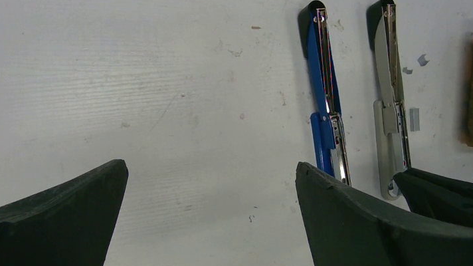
gripper lateral delta to the blue stapler located at (328, 133): right 14.2 cm
the blue stapler located at (328, 133) forward offset from the gripper tips along the approach axis: 15.3 cm
